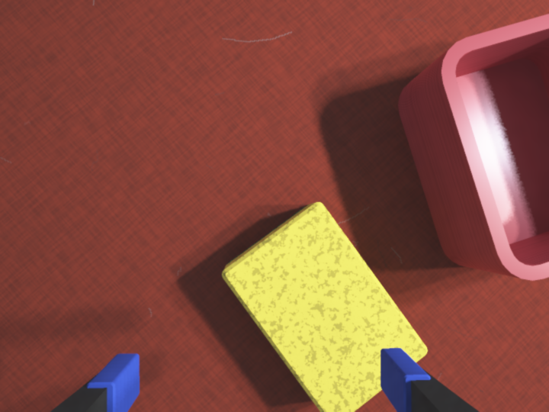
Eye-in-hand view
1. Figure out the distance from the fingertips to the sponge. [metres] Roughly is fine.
0.08
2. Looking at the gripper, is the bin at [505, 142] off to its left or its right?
right
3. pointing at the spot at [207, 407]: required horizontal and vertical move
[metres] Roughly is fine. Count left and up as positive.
(0.03, -0.06)
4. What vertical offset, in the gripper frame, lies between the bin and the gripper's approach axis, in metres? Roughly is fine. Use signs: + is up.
0.10
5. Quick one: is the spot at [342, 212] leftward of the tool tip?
no
